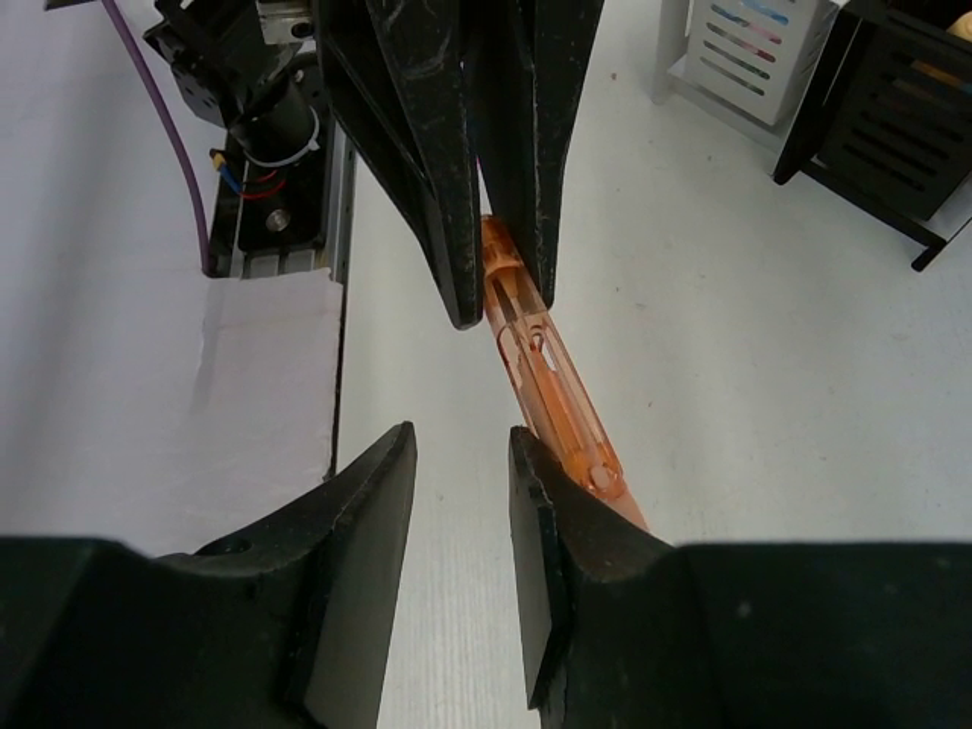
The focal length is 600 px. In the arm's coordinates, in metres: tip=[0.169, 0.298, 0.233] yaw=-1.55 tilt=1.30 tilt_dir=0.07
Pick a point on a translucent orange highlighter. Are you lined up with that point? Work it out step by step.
Translucent orange highlighter: at (555, 403)
Going straight down, the gripper lands at: (535, 549)
Offset right in the image ≈ 0.025 m
Offset up in the image ≈ 0.000 m
Image right, in the arm's axes = (cos(yaw), sin(yaw)) = (cos(-1.55), sin(-1.55)) = (0.021, -1.000)
Image up, in the arm's axes = (-sin(yaw), cos(yaw)) = (1.000, 0.021)
Move = offset right × image right + offset up × image up = 0.025 × (0.021, -1.000) + 0.000 × (1.000, 0.021) = (0.001, -0.025) m
Goal = tip + move = (0.169, 0.298) + (0.001, -0.025) = (0.170, 0.273) m
Length of the move = √(0.001² + (-0.025)²) = 0.025 m
Lined up (within 0.02 m)? 0.025 ≥ 0.02, so no
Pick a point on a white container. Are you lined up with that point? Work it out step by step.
White container: at (754, 49)
Going straight down, the gripper lands at: (535, 549)
Offset right in the image ≈ 0.147 m
Offset up in the image ≈ 0.277 m
Image right, in the arm's axes = (cos(yaw), sin(yaw)) = (cos(-1.55), sin(-1.55)) = (0.021, -1.000)
Image up, in the arm's axes = (-sin(yaw), cos(yaw)) = (1.000, 0.021)
Move = offset right × image right + offset up × image up = 0.147 × (0.021, -1.000) + 0.277 × (1.000, 0.021) = (0.280, -0.141) m
Goal = tip + move = (0.169, 0.298) + (0.280, -0.141) = (0.449, 0.157) m
Length of the move = √(0.280² + (-0.141)²) = 0.313 m
Lined up (within 0.02 m)? 0.313 ≥ 0.02, so no
